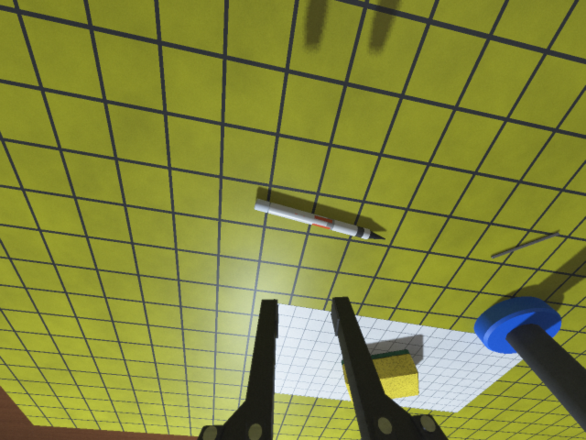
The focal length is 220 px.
Prompt: What's the depth to the surface at <82, 112> in mm? Number only.
Response: 179

Prompt: depth of the pen at <315, 220>
Use mm. Number only.
Response: 215

Prompt: whats closer to the camera the sponge at <394, 374> or the surface at <94, 408>
Response: sponge at <394, 374>

Prompt: How far into the scene is the surface at <360, 129>, counting from the camera in mm? Number only.
Response: 186

Prompt: Find the real distance, not the image one, between the surface at <360, 129> and the sponge at <394, 374>. Use mm. Number only.
Response: 322

Prompt: Does the surface at <10, 238> appear closer to the camera than the surface at <345, 14> in this picture? Write 1 for yes and 0 for no.
Response: 0

